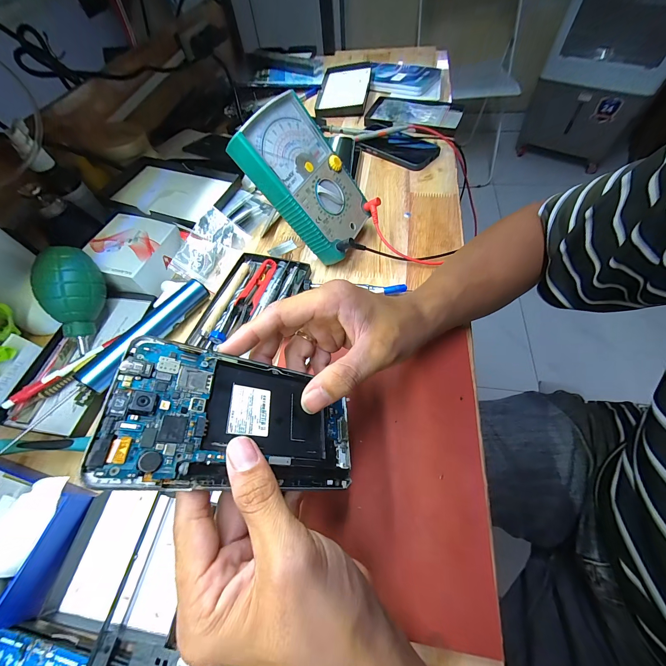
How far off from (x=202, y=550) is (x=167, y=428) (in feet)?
0.196

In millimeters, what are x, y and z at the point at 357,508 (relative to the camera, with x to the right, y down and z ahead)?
(20, 140, 229)

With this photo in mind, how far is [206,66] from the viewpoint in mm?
682

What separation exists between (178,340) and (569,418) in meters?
0.511

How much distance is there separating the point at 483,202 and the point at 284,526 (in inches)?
79.18

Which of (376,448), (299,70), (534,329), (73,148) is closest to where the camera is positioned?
(376,448)

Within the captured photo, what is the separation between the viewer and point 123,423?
13.8cm

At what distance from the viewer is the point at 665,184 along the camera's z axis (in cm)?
20.4

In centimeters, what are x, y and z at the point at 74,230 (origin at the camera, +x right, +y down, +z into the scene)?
(-34.7, -13.8, 38.4)

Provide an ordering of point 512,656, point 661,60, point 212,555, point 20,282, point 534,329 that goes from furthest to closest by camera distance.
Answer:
point 661,60 → point 534,329 → point 512,656 → point 20,282 → point 212,555

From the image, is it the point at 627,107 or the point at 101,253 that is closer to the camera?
the point at 101,253

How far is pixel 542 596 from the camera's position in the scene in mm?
367

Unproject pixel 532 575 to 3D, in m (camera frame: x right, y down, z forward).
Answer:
(0.276, 0.336, 0.396)

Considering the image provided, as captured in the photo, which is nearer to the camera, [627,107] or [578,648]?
[578,648]

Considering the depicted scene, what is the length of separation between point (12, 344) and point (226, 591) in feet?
1.159

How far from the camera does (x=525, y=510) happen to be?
1.176 feet

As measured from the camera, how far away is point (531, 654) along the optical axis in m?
0.337

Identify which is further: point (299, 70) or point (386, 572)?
point (299, 70)

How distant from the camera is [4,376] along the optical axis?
30.1cm

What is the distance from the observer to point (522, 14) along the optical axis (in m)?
1.227

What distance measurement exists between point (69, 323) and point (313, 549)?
1.145 ft

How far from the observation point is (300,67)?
71.0cm

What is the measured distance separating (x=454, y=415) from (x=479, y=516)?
0.078 metres
